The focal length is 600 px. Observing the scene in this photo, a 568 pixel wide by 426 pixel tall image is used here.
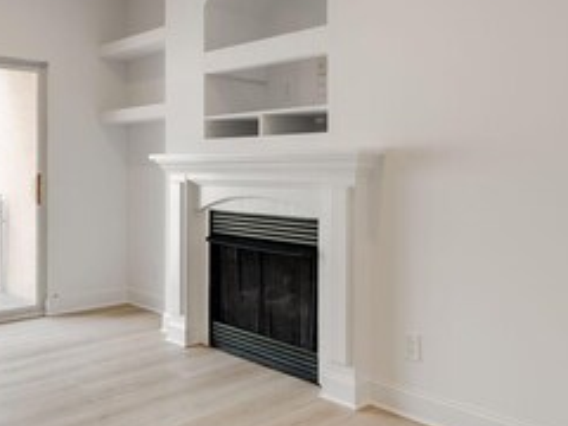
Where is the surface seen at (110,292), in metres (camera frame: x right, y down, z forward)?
(-1.61, 0.70, 5.43)

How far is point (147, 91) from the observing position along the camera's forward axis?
5266 mm

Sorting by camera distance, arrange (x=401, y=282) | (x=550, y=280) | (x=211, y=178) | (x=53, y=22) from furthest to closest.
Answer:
(x=53, y=22), (x=211, y=178), (x=401, y=282), (x=550, y=280)

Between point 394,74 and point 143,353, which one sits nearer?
point 394,74

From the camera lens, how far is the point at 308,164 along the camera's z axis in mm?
3339

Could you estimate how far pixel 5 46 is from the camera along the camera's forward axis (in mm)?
4604

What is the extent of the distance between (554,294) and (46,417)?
243 cm

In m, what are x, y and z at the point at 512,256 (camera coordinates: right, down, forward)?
(0.98, 0.17, 2.75)

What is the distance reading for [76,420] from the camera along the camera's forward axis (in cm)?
299

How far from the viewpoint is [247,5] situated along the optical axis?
4341mm

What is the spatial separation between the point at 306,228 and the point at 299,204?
0.51 ft

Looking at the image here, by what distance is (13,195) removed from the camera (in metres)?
5.07

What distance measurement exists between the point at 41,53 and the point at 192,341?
2691mm

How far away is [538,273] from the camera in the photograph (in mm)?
2679

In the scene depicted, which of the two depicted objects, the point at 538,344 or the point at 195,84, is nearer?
the point at 538,344

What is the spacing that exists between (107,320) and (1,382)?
147 centimetres

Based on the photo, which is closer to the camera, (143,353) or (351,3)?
(351,3)

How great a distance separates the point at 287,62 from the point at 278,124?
1.44 ft

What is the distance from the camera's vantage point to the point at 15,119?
4.98m

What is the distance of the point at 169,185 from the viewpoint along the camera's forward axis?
4.39 meters

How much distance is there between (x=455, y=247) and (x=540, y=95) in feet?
2.55

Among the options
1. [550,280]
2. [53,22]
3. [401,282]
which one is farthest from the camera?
[53,22]

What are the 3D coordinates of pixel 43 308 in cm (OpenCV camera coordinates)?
(-203, 78, 496)
